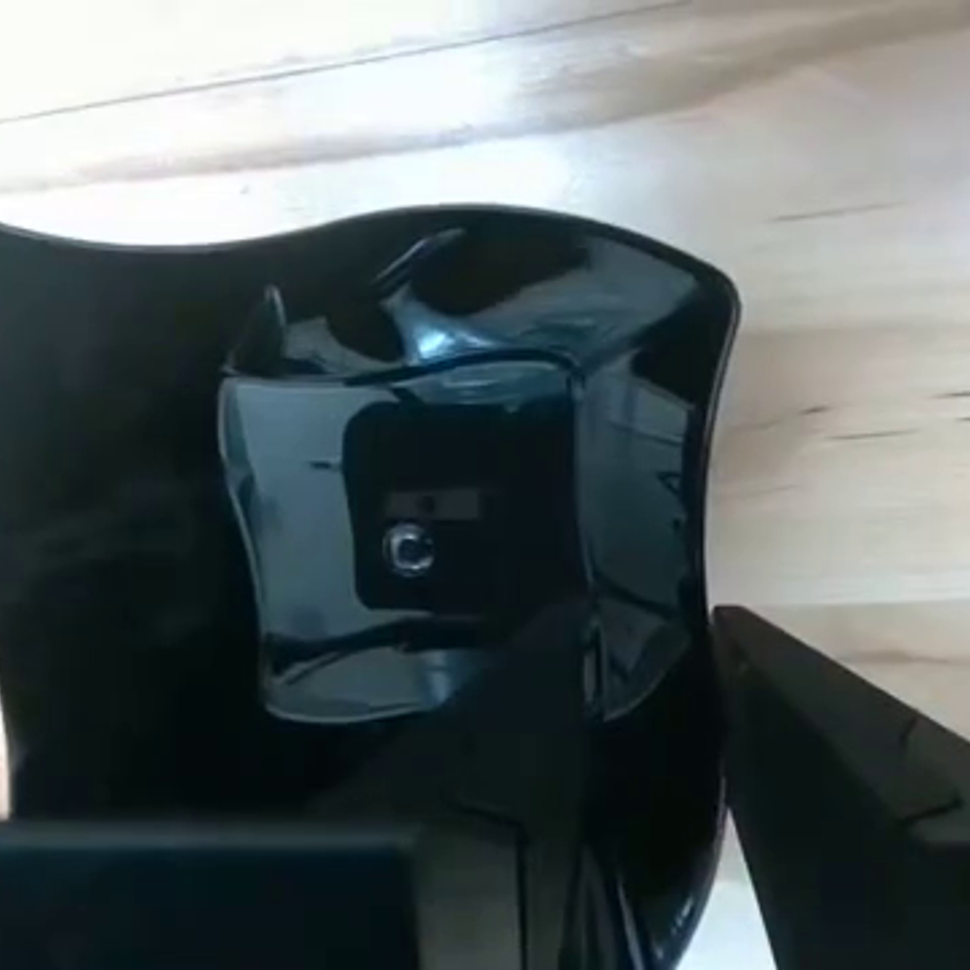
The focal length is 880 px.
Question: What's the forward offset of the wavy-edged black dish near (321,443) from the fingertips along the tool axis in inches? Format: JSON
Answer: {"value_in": 0.3}

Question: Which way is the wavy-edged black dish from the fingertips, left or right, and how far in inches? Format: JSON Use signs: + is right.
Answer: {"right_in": -1.6}

